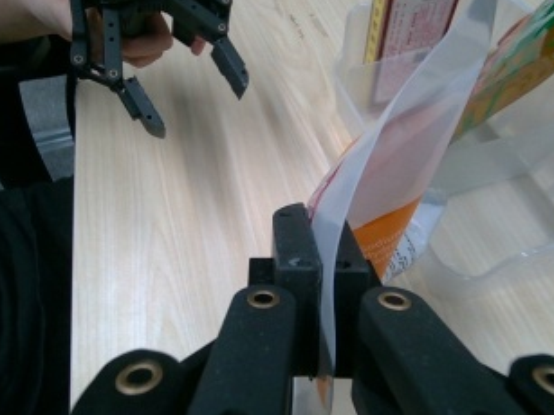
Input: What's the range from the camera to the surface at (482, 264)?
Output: 0.29 m.
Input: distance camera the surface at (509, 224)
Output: 0.30 m.
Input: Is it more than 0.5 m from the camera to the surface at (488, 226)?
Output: Nope.
